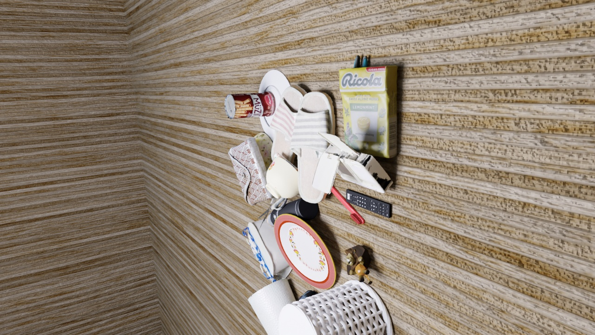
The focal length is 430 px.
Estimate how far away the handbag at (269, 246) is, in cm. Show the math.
Edges: (253, 222), (282, 278)
Real size parallel to the image plane ~ 19.8 cm
Size in pixels = sqrt((282 - 253)**2 + (278 - 222)**2) = 63 px
Distance = focal length * real size / size in pixels = 430 * 19.8 / 63 = 135.1 cm
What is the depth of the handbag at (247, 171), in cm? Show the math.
Edges: (241, 143), (262, 201)
Real size parallel to the image plane ~ 17.9 cm
Size in pixels = sqrt((262 - 241)**2 + (201 - 143)**2) = 62 px
Distance = focal length * real size / size in pixels = 430 * 17.9 / 62 = 124.1 cm
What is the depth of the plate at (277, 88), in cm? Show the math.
Edges: (282, 72), (264, 131)
Real size parallel to the image plane ~ 17.7 cm
Size in pixels = sqrt((282 - 264)**2 + (131 - 72)**2) = 62 px
Distance = focal length * real size / size in pixels = 430 * 17.7 / 62 = 122.8 cm
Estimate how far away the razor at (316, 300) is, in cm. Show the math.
Edges: (293, 303), (335, 289)
Real size parallel to the image plane ~ 11.9 cm
Size in pixels = sqrt((335 - 293)**2 + (303 - 289)**2) = 44 px
Distance = focal length * real size / size in pixels = 430 * 11.9 / 44 = 116.3 cm
